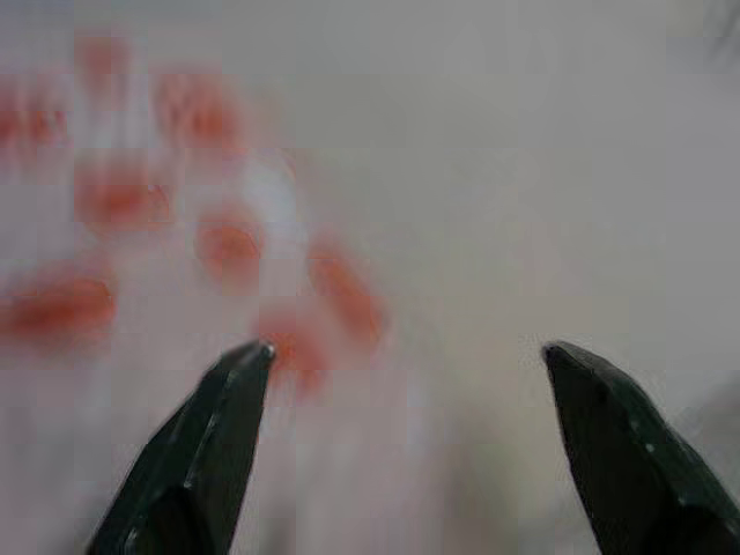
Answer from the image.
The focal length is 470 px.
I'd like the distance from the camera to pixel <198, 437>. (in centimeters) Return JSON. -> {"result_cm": 7.3}
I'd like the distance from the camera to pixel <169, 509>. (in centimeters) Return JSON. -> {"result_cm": 6.6}
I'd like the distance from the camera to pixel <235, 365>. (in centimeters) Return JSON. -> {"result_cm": 9.1}
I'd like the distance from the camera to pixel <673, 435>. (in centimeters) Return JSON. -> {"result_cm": 7.7}
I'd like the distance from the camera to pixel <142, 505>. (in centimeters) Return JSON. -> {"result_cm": 6.4}
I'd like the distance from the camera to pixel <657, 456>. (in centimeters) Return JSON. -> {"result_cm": 7.0}
